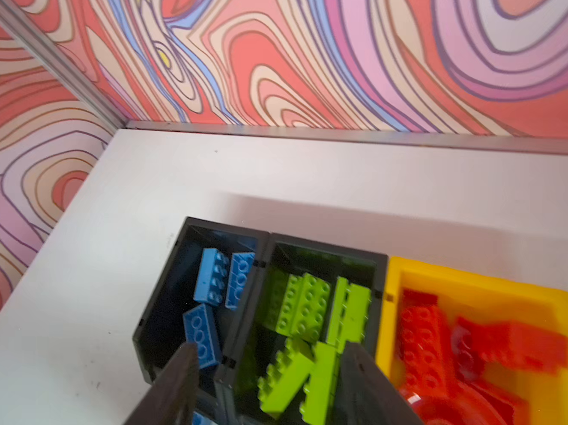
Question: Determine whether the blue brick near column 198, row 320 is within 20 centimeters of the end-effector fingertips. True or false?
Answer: false

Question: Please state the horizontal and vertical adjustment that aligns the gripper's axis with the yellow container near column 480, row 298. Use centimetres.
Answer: right 17.4 centimeters; down 8.5 centimeters

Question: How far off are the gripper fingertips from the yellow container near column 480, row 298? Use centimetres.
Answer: 22.1 centimeters

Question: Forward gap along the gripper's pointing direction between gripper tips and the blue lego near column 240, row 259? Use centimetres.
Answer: 23.8 centimeters

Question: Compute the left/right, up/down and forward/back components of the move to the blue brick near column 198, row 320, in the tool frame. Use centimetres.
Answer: left 8.1 centimeters; down 20.2 centimeters; forward 19.2 centimeters

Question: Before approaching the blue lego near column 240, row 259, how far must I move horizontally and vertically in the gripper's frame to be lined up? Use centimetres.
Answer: left 3.0 centimeters; down 15.1 centimeters

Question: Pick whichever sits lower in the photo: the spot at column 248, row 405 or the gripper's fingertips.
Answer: the spot at column 248, row 405

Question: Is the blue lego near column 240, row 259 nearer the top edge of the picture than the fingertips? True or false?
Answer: true

